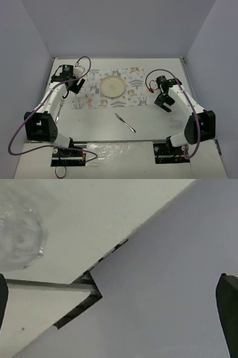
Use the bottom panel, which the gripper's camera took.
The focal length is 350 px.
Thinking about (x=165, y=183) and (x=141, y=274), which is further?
(x=141, y=274)

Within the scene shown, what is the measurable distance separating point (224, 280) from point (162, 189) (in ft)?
0.676

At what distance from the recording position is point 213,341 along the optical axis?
390mm

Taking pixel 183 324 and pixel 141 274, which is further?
pixel 141 274

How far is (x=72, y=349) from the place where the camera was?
507 mm

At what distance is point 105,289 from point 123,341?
0.071m

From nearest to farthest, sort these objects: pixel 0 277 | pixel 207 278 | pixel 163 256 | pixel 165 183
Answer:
1. pixel 0 277
2. pixel 165 183
3. pixel 207 278
4. pixel 163 256

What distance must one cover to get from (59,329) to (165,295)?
0.179 m

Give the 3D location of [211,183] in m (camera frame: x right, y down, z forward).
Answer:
(0.105, -0.097, 0.394)

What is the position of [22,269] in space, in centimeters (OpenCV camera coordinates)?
(-9.7, 0.1, 35.4)

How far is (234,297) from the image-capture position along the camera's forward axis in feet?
0.412

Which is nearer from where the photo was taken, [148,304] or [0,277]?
[0,277]

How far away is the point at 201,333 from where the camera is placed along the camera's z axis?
39.8 cm

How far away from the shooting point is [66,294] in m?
0.443

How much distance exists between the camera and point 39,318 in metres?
0.473

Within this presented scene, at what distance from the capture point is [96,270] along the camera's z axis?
0.487 m

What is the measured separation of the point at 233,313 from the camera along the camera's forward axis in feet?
0.418

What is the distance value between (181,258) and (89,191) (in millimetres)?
168

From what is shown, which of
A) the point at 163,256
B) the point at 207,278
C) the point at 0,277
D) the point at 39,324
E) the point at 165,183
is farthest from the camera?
the point at 39,324

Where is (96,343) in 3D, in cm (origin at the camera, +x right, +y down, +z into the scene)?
(-3.1, 9.9, 48.3)

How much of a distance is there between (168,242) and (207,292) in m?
0.075

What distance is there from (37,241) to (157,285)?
0.172 meters

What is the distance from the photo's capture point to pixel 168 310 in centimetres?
42.3
